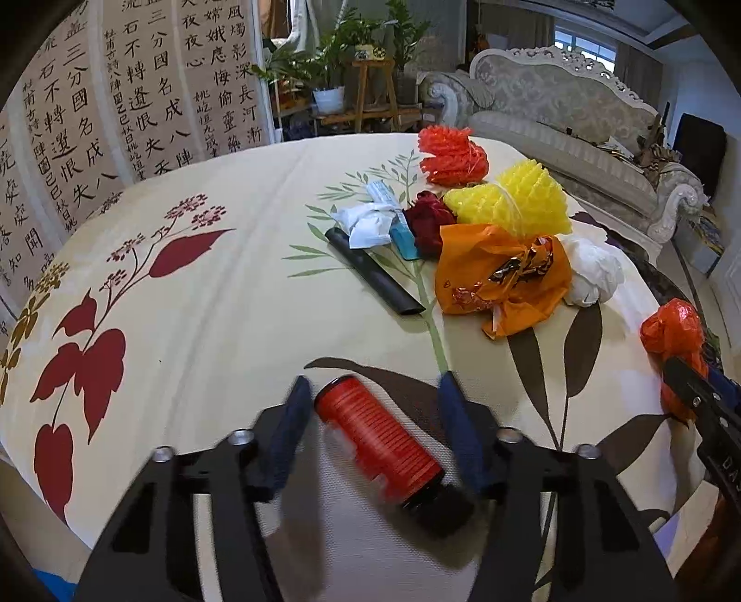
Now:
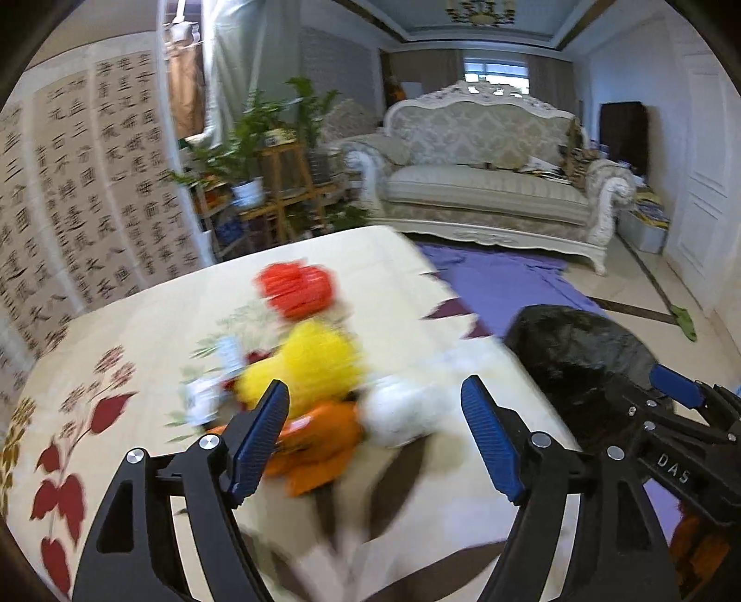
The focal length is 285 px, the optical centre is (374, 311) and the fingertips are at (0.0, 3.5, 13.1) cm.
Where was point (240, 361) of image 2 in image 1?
[397, 202]
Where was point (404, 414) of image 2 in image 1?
[604, 268]
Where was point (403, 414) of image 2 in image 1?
[603, 268]
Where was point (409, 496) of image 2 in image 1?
[597, 357]
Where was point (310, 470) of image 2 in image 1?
[518, 308]
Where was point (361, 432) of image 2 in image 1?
[569, 277]
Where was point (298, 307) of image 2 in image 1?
[457, 172]
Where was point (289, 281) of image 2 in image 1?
[451, 143]
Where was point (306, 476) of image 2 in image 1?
[516, 313]
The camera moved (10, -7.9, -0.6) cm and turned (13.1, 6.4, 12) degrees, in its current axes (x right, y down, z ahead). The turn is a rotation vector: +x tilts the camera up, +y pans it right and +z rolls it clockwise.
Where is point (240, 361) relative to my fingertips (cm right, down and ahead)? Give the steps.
Same point in image 1: (397, 202)
Lens distortion: too large to triangulate
Depth by eye ≈ 23.6 cm
Right of the camera ≈ -12.2 cm
Down from the camera ≈ 4.6 cm
Offset = (right, down, depth) − fingertips = (-12.2, 4.6, 23.6) − (0.0, 3.5, 13.1) = (-12.2, 1.1, 10.5) cm
Between the fingers? no
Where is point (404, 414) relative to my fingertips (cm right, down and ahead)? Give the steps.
Same point in image 1: (604, 268)
Lens distortion: too large to triangulate
Depth by eye ≈ 15.5 cm
Right of the camera ≈ 1.7 cm
Down from the camera ≈ 5.9 cm
Offset = (right, down, depth) − fingertips = (1.7, 5.9, 15.5) − (0.0, 3.5, 13.1) = (1.7, 2.4, 2.4) cm
Between the fingers? no
